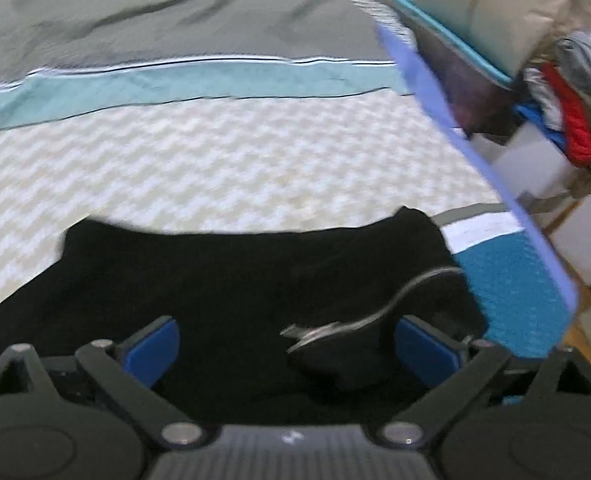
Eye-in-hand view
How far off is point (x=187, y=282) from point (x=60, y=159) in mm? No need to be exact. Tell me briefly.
Point (x=60, y=159) and point (x=187, y=282) sit about 219 millimetres from each other.
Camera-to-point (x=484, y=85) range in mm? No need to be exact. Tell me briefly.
The camera sees point (x=484, y=85) at a depth of 625 millimetres.
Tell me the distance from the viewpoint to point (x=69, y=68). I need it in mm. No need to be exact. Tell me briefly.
The depth at point (x=69, y=68) is 407 millimetres.
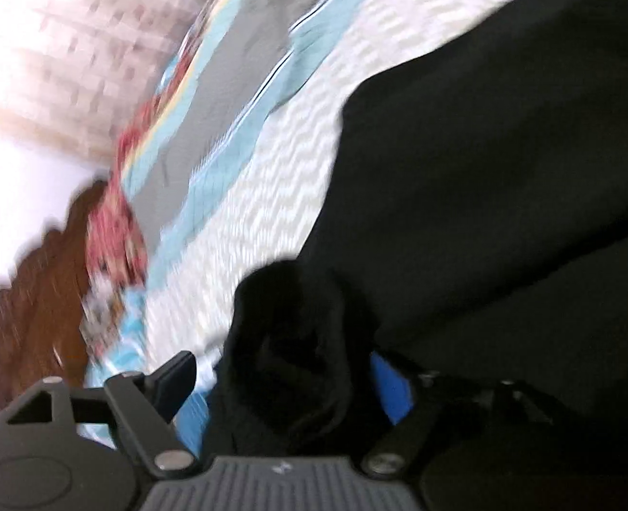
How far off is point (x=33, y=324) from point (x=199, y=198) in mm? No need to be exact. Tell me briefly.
Point (x=199, y=198) and point (x=33, y=324) sit about 880 millimetres from each other.
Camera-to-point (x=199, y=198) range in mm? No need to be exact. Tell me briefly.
The camera sees point (x=199, y=198) at a depth of 669 millimetres.
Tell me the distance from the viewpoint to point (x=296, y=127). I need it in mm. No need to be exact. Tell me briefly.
The depth at point (x=296, y=127) is 395 millimetres.
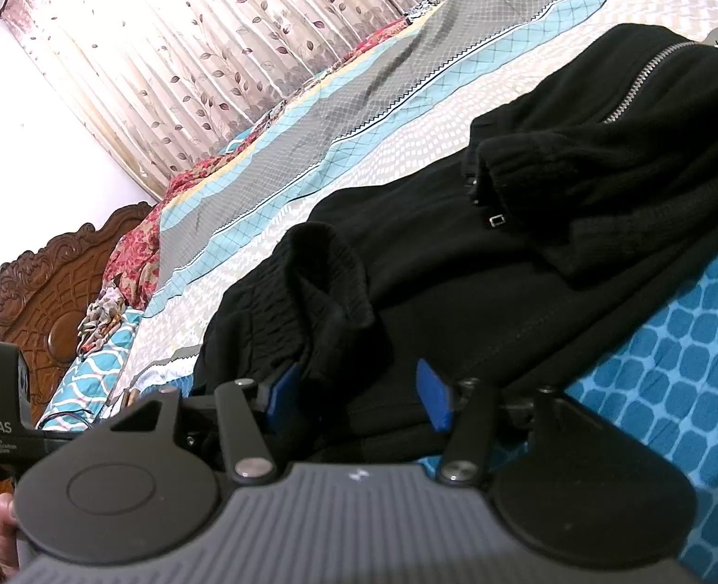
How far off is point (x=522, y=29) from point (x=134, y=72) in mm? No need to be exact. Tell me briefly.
Point (x=134, y=72) and point (x=522, y=29) sit about 1617 millimetres from each other.
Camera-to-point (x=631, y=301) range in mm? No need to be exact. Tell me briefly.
The camera sees point (x=631, y=301) at a depth of 96 millimetres.
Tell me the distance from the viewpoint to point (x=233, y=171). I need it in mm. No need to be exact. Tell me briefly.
The depth at point (x=233, y=171) is 860 millimetres.
